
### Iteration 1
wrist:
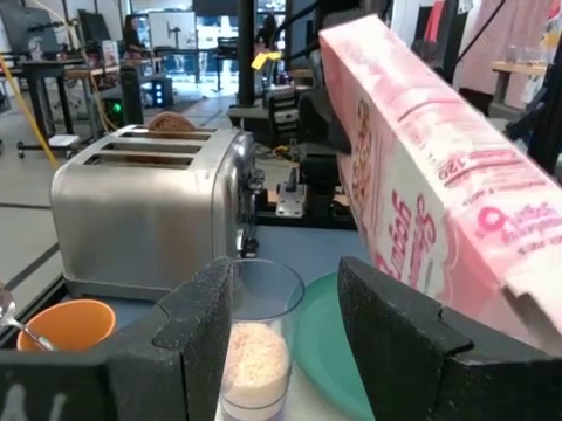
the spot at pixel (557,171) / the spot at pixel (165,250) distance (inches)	64
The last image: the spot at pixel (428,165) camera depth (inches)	8

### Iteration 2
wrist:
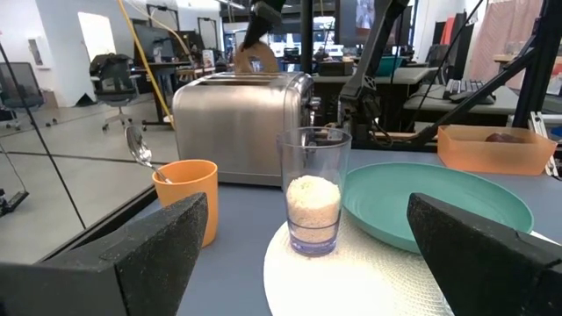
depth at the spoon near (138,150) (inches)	14
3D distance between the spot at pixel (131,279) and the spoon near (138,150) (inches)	13

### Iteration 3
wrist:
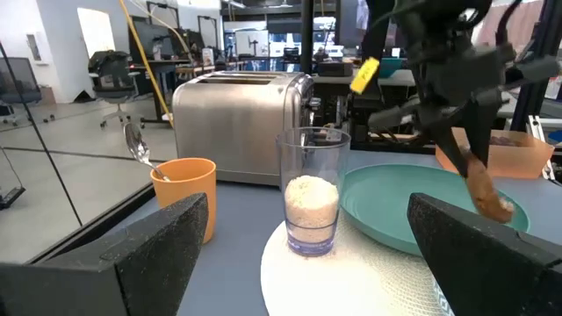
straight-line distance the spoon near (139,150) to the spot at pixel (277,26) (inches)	182
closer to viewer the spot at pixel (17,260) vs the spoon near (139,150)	spoon near (139,150)
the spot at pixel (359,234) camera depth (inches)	16

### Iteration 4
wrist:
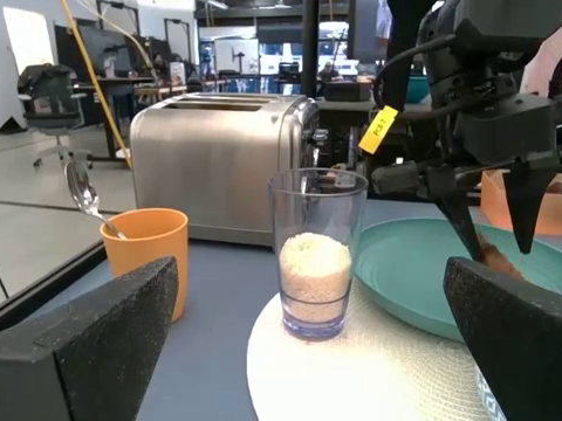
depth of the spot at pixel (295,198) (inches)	12
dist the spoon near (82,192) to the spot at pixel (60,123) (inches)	185
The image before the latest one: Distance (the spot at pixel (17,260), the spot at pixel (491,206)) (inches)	87

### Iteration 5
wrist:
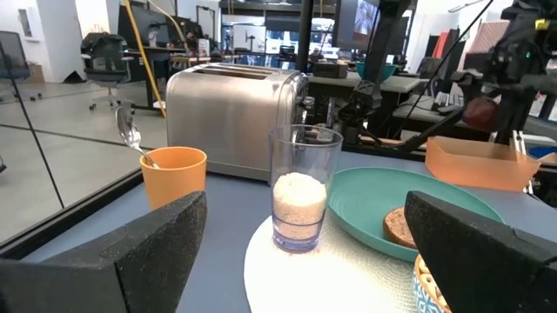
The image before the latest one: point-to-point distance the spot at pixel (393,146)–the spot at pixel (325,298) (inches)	17
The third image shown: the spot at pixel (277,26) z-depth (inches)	176
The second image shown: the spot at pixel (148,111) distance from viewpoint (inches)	193
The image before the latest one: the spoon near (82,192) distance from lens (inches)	14
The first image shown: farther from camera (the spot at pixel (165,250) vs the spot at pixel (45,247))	spot at pixel (45,247)
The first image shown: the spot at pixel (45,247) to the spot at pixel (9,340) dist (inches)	84
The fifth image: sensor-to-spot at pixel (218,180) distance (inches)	21
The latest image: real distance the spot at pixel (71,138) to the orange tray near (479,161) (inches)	146
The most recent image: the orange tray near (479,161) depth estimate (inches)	23
